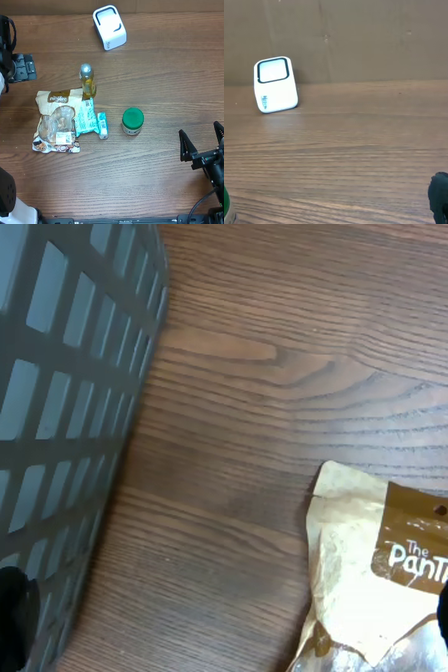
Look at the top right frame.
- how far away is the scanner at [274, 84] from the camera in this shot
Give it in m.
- 0.540 metres
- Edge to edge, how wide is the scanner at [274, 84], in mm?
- 89 millimetres
